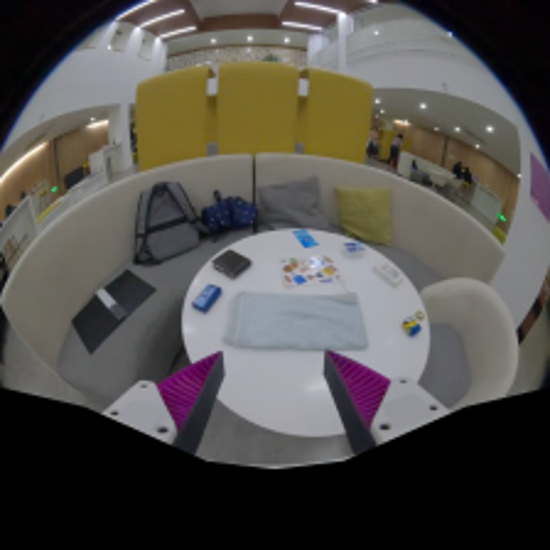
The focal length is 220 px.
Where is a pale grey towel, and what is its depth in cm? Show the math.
Position in the image: (261, 322)
Edge pixels: (229, 321), (362, 321)
Size in pixels = 362 − 229 = 133 px
Physical size ≈ 38.0 cm
Depth = focal length × physical size ÷ size in pixels = 220 × 38.0 ÷ 133 = 62.9 cm
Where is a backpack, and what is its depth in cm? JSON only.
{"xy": [168, 224], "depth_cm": 112.8}
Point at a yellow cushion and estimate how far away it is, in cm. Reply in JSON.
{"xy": [364, 214], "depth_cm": 133.3}
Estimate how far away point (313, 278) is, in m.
0.728
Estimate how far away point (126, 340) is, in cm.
72.6
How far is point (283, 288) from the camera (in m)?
0.690
